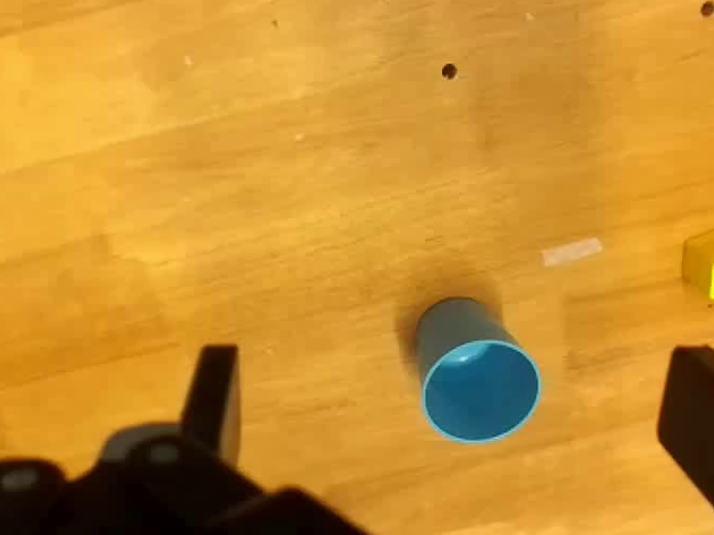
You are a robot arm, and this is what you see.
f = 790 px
Which lies at a shorter distance from the camera: the point at (695, 139) or the point at (379, 533)?
The point at (695, 139)

What's the difference between how far the point at (635, 360) is and how far the point at (240, 509) is from the camera? Say it as you would aloud.
Fifty centimetres

How far is the point at (277, 107) beyond the point at (700, 395) as seen from the camera? Say it as you would aloud.
Thirty-five centimetres

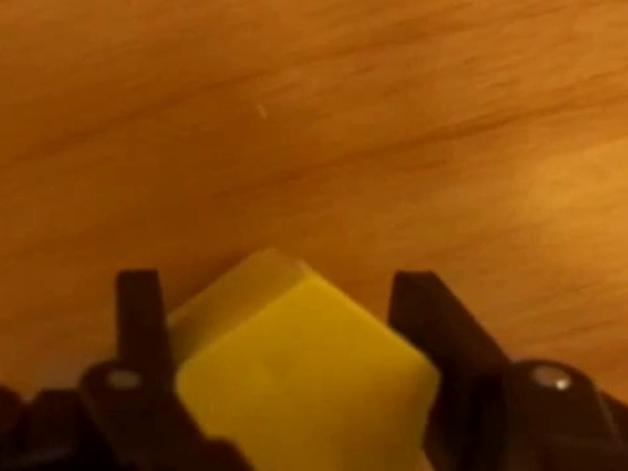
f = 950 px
Which lies at a shorter distance from the camera: the point at (240, 410) or the point at (552, 448)?
The point at (552, 448)

What's the difference between how far the point at (598, 74) is and how far the point at (307, 423) is from the camera? Say it as you would aloud.
Four centimetres

